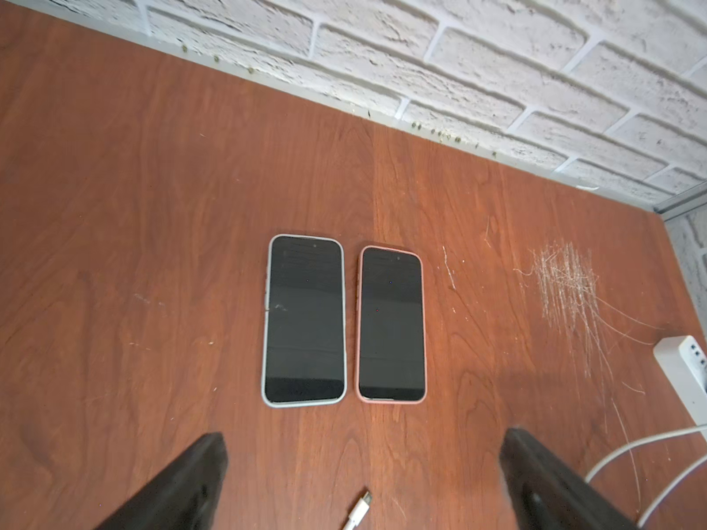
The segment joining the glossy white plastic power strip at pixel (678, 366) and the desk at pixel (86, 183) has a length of 731 mm.
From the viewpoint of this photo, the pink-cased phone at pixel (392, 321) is 307 mm away.
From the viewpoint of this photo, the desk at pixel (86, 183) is 274 mm away.
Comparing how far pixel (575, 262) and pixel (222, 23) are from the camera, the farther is pixel (575, 262).
